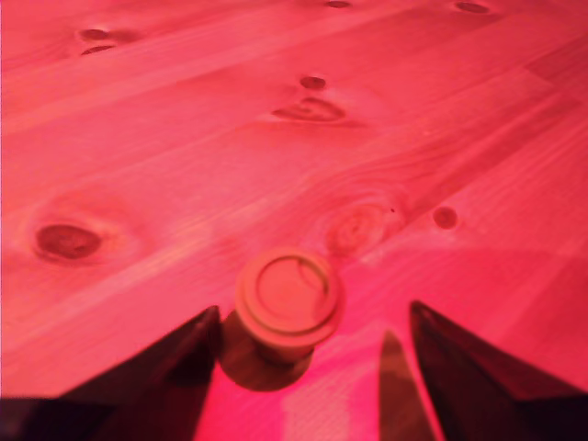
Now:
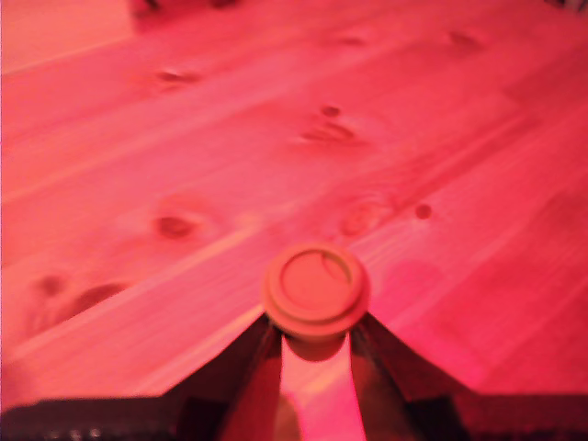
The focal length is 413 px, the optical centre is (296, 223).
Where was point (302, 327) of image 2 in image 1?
moved
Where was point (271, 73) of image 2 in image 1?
[235, 36]
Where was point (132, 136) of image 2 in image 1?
[30, 108]
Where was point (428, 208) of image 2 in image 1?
[452, 213]
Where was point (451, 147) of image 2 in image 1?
[474, 132]
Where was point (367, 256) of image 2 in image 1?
[369, 286]
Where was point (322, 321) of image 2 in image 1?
moved
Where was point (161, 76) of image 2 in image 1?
[86, 33]
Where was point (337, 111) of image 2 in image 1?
[322, 83]
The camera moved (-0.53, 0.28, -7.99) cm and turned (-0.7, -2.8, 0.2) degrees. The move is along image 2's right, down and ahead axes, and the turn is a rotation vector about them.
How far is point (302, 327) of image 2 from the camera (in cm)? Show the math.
Match in image 1: it moved, so can't triangulate
Depth by eye ≈ 10.6 cm
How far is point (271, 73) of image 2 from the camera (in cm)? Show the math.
Match in image 1: (235, 36)
Lens distortion: small
Without the rotation = (235, 36) rotated by (0.7, 2.8, -0.2) degrees = (255, 31)
Disparity in y = 31 - 73 = -42 px
Pixels from centre = 31 - 223 = -192 px
Depth = (focal length · move down - pixels from centre · move ahead) / disparity = (413 · 0.28 - (-192) · (-7.99)) / (-42) = (115.64 - 1534.08) / (-42) = -1418.44 / (-42) = 33.8 cm
